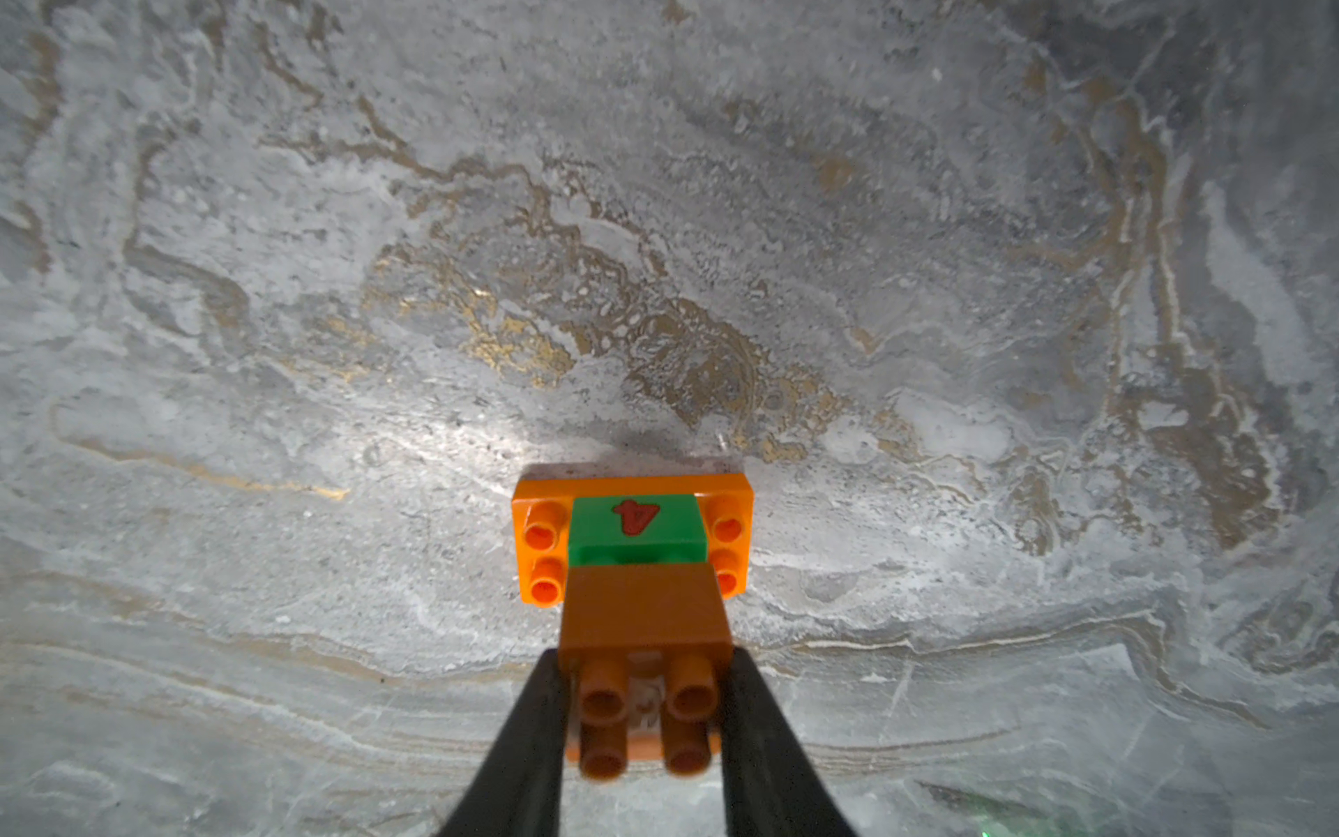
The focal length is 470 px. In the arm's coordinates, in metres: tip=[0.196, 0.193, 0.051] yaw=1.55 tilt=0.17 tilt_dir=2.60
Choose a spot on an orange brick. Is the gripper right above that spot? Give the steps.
Orange brick: pixel (644, 608)
Spot straight below the gripper: (652, 677)
Offset right in the image ~ -0.001 m
Offset up in the image ~ 0.016 m
Image right, in the arm's axes = (cos(yaw), sin(yaw)) = (cos(1.55), sin(1.55)) = (0.021, 1.000)
Image up, in the arm's axes = (-sin(yaw), cos(yaw)) = (-1.000, 0.021)
Move = offset right * image right + offset up * image up = -0.001 * (0.021, 1.000) + 0.016 * (-1.000, 0.021) = (-0.016, -0.001) m
Goal = tip + move = (0.196, 0.193) + (-0.016, -0.001) = (0.180, 0.192) m
Distance to move = sqrt((-0.016)**2 + (-0.001)**2) = 0.016 m
Lined up (within 0.02 m)? 0.016 < 0.02, so yes
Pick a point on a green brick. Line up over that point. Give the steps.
Green brick: pixel (638, 531)
Spot straight below the gripper: (652, 677)
Offset right in the image ~ -0.001 m
Offset up in the image ~ 0.019 m
Image right, in the arm's axes = (cos(yaw), sin(yaw)) = (cos(1.55), sin(1.55)) = (0.021, 1.000)
Image up, in the arm's axes = (-sin(yaw), cos(yaw)) = (-1.000, 0.021)
Move = offset right * image right + offset up * image up = -0.001 * (0.021, 1.000) + 0.019 * (-1.000, 0.021) = (-0.019, -0.001) m
Goal = tip + move = (0.196, 0.193) + (-0.019, -0.001) = (0.177, 0.192) m
Distance to move = sqrt((-0.019)**2 + (-0.001)**2) = 0.019 m
Already lined up (within 0.02 m)? 0.019 < 0.02, so yes
